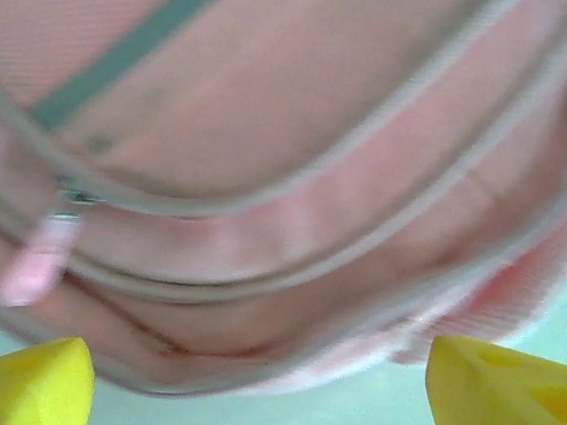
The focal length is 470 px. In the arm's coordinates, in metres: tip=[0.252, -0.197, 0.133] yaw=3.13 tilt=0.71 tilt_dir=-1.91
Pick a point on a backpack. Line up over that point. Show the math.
Backpack: at (287, 139)
Going straight down, the gripper lands at: (207, 328)
Error right in the image ≈ 0.020 m
Error up in the image ≈ 0.059 m
Image right, in the arm's axes = (cos(yaw), sin(yaw)) = (cos(3.13), sin(3.13)) = (-1.000, 0.012)
Image up, in the arm's axes = (-sin(yaw), cos(yaw)) = (-0.012, -1.000)
Move = error right × image right + error up × image up = 0.020 × (-1.000, 0.012) + 0.059 × (-0.012, -1.000) = (-0.021, -0.059) m
Target = tip + move = (0.252, -0.197) + (-0.021, -0.059) = (0.231, -0.256) m
Length of the move = √((-0.021)² + (-0.059)²) = 0.063 m
Lined up to begin with (within 0.02 m)? 0.063 ≥ 0.02, so no
